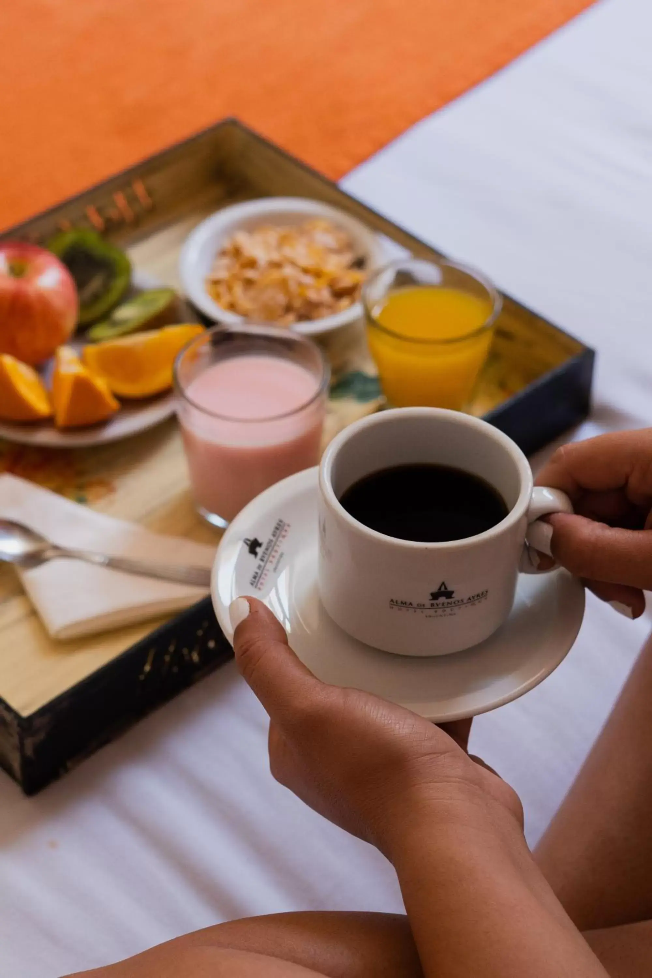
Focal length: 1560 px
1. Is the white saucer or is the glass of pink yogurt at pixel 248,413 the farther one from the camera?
the glass of pink yogurt
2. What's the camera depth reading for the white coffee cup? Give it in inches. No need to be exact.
24 inches
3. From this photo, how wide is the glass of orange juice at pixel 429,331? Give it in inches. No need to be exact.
3 inches
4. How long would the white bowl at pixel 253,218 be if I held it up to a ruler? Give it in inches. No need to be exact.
5 inches
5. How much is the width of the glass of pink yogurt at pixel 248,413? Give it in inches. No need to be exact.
3 inches
